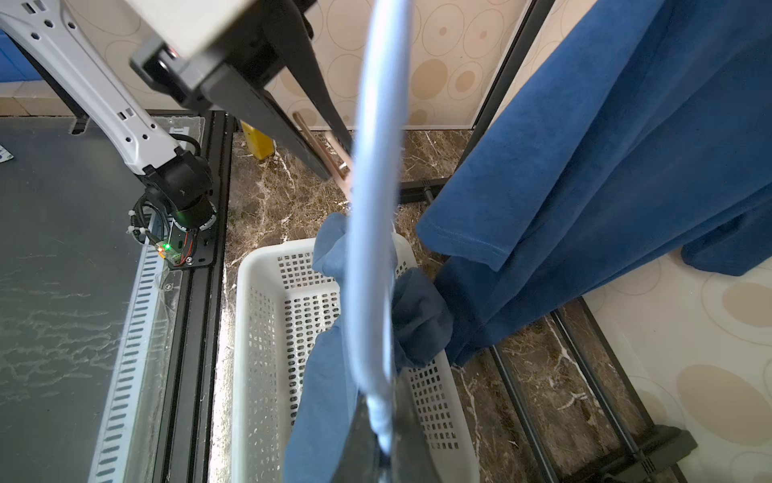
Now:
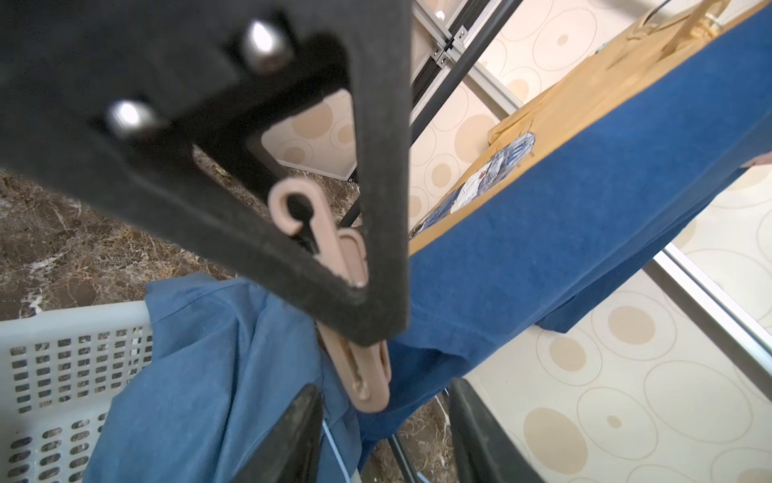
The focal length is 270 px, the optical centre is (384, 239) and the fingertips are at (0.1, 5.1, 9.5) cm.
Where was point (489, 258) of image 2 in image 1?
[476, 190]
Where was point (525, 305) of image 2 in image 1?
[512, 222]
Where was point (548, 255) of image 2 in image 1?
[514, 184]
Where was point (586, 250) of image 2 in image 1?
[541, 177]
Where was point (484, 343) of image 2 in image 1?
[496, 253]
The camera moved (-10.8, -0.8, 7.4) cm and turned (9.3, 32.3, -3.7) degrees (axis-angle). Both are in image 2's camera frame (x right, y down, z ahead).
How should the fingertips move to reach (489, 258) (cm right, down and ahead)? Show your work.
Same point in image 1: (476, 190)
Lens distortion: small
With the camera's turn undone = (476, 190) rotated by (-9.3, -32.3, 3.7) degrees = (320, 237)
Shift in x = 320 − 489 = -169 px
Pixels from centre = 320 − 384 = -64 px
Depth = (focal length × move right − pixels from centre × move ahead) ÷ shift = (270 × (-10.8) − (-64) × 7.4) ÷ (-169) = (-2916 − (-473.6)) ÷ (-169) = -2442.4 ÷ (-169) = 14.5 cm
Right of the camera = (x − centre x) × depth ÷ focal length = (489 − 384) × 14.5 ÷ 270 = 5.6 cm
Down from the camera = (y − centre y) × depth ÷ focal length = (258 − 239) × 14.5 ÷ 270 = 1.0 cm
Offset = (right, down, depth) − fingertips = (5.6, 1.0, 14.5) − (0.1, 5.1, 9.5) = (5.5, -4.1, 5.0) cm
Between the fingers? no
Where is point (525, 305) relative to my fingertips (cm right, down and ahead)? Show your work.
Same point in image 1: (512, 222)
Lens distortion: small
With the camera's turn undone = (512, 222) rotated by (-9.3, -32.3, 3.7) degrees = (350, 269)
Shift in x = 350 − 525 = -175 px
Pixels from centre = 350 − 384 = -34 px
Depth = (focal length × move right − pixels from centre × move ahead) ÷ shift = (270 × (-10.8) − (-34) × 7.4) ÷ (-175) = (-2916 − (-251.6)) ÷ (-175) = -2664.4 ÷ (-175) = 15.2 cm
Right of the camera ≈ 7.9 cm
Down from the camera ≈ 3.5 cm
Offset = (right, down, depth) − fingertips = (7.9, 3.5, 15.2) − (0.1, 5.1, 9.5) = (7.8, -1.6, 5.7) cm
Between the fingers? no
